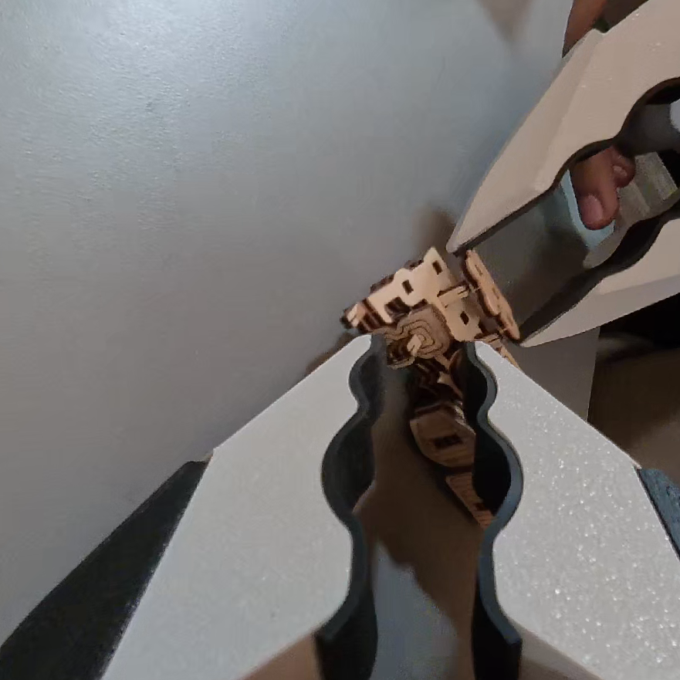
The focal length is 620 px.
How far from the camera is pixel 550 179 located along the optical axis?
0.509 feet

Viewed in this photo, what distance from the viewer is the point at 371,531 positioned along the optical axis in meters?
0.148

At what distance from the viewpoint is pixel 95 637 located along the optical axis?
0.071m

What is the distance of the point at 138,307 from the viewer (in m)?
0.130

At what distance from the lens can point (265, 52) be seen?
0.179 metres
